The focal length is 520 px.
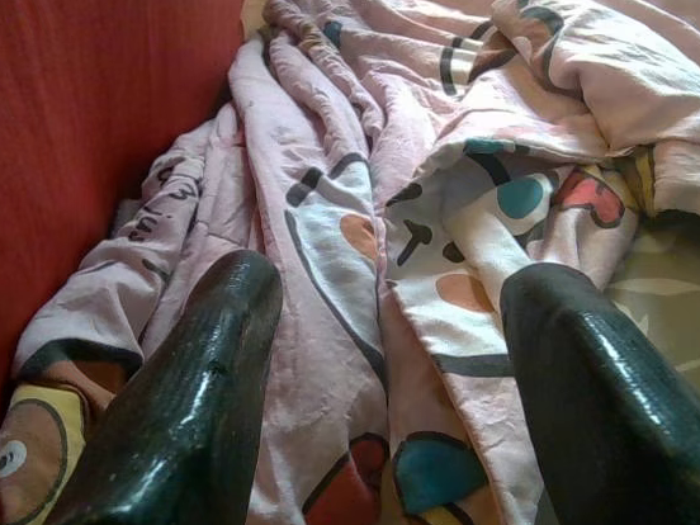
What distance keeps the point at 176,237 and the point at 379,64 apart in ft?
1.057

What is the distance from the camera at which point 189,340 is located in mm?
69

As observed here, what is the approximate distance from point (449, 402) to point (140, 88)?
281 millimetres

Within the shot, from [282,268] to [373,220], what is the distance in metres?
0.067

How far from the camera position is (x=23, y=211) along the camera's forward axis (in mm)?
216

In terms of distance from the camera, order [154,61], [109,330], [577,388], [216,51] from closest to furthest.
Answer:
[577,388], [109,330], [154,61], [216,51]

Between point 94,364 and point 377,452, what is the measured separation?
13.9 centimetres

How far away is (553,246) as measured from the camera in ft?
0.923

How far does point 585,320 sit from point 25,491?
20.6 cm

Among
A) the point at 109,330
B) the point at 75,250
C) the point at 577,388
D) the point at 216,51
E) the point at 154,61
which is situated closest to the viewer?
the point at 577,388

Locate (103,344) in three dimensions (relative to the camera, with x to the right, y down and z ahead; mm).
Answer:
(-115, 38, 235)

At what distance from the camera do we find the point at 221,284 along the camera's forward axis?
3.37 inches

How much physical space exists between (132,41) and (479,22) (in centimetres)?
36.8

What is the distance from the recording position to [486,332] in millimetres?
243

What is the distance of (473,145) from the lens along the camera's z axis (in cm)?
28.7

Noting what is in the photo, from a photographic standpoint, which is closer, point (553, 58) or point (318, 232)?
point (318, 232)

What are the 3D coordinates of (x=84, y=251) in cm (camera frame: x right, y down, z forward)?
(-15.1, -0.6, 28.7)

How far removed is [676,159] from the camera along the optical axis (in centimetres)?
28.0

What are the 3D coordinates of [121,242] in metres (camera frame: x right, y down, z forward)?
(-0.129, -0.011, 0.284)

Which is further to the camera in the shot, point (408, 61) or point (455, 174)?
point (408, 61)

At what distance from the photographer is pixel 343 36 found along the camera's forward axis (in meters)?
0.578

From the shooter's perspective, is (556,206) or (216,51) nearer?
(556,206)

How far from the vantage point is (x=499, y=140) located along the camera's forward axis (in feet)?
0.960
